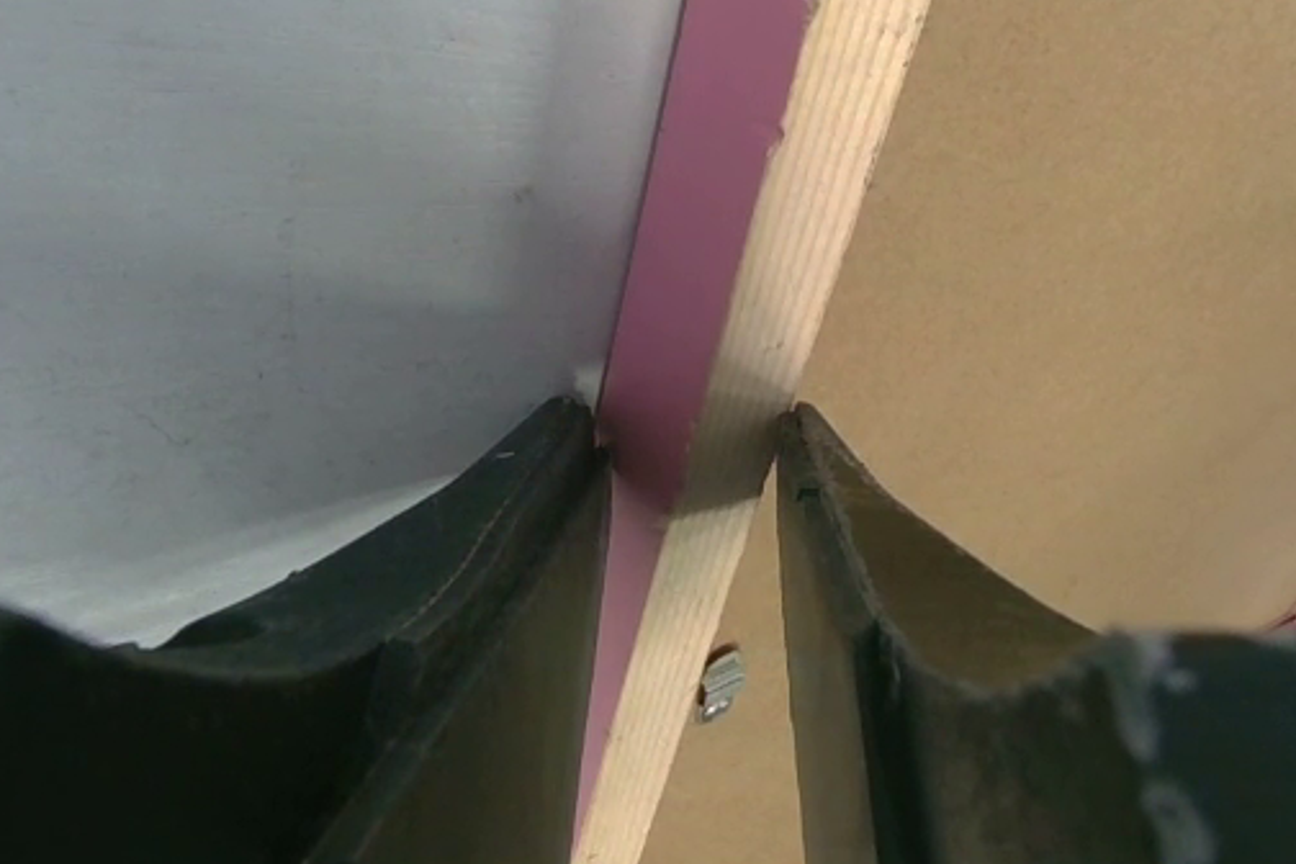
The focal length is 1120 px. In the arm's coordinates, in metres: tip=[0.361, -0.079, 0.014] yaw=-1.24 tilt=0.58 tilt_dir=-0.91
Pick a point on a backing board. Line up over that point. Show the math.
Backing board: at (1281, 50)
Spot straight below the gripper: (681, 420)
Gap right in the picture ≈ 0.110 m
Gap up in the picture ≈ 0.025 m
Picture right, in the arm's axes = (cos(yaw), sin(yaw)) = (cos(-1.24), sin(-1.24)) = (0.325, -0.946)
Picture up, in the arm's axes = (-sin(yaw), cos(yaw)) = (0.946, 0.325)
Move = gap right × picture right + gap up × picture up = 0.110 × (0.325, -0.946) + 0.025 × (0.946, 0.325) = (0.059, -0.096) m
New position = tip + move = (0.361, -0.079) + (0.059, -0.096) = (0.420, -0.175) m
Distance to move = √(0.059² + (-0.096)²) = 0.113 m
Lined up before moving (within 0.02 m)? 0.113 ≥ 0.02, so no
